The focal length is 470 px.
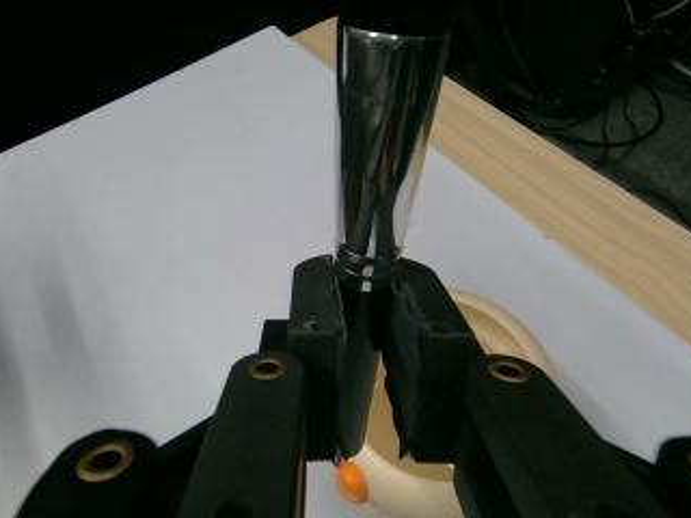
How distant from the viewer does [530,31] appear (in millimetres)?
1288

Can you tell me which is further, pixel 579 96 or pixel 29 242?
pixel 579 96

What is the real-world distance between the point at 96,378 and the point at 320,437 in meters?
0.289

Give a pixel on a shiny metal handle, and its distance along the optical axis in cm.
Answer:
[389, 152], 7.8 cm

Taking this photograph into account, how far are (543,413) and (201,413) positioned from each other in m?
0.267

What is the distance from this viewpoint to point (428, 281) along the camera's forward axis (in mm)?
95

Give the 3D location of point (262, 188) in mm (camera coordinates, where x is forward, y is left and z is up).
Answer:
(395, 71, 60)

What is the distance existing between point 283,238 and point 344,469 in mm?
211

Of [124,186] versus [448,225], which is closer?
[448,225]

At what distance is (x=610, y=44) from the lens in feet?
4.286

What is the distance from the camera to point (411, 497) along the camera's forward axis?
175mm

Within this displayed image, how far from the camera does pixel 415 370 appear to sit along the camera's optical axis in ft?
0.255

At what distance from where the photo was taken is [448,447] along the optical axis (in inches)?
3.14

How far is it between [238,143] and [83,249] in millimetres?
165

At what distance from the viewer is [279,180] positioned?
399mm

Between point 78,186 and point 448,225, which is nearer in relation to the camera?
point 448,225

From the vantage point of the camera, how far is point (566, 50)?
1.305 metres

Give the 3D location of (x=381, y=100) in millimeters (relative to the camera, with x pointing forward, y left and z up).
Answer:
(72, -5, 24)
